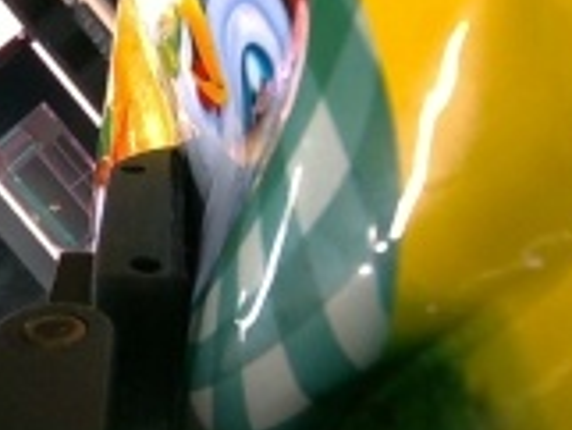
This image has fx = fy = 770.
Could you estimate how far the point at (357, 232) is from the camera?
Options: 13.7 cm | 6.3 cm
6.3 cm
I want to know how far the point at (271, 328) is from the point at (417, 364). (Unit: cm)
1.3 cm
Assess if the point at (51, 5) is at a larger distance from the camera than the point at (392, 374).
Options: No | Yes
Yes
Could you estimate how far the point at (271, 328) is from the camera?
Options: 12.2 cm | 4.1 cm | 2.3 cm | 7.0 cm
7.0 cm
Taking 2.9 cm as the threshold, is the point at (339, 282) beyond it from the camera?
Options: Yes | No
Yes
